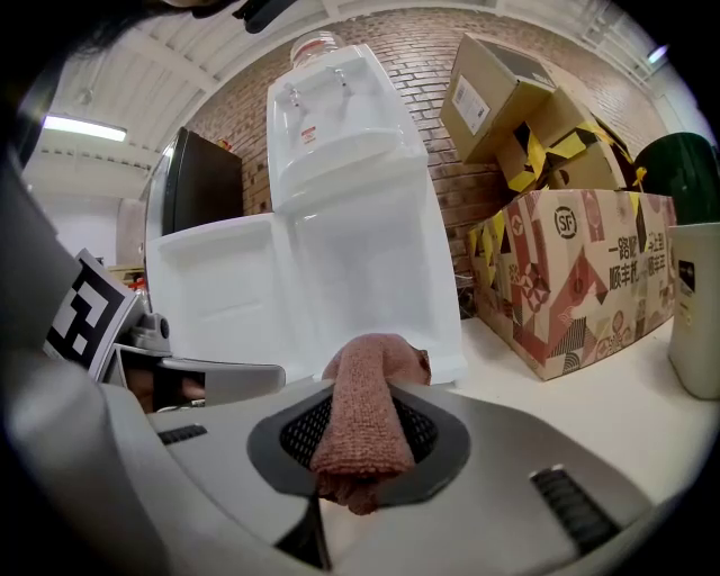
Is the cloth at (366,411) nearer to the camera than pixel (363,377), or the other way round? cloth at (366,411)
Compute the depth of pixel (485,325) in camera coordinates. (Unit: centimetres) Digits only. 46.9
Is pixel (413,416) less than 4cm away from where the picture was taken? No
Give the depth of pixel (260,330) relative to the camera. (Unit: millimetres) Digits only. 321
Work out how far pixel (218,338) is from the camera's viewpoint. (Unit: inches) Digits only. 11.0
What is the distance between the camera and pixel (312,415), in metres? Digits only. 0.064
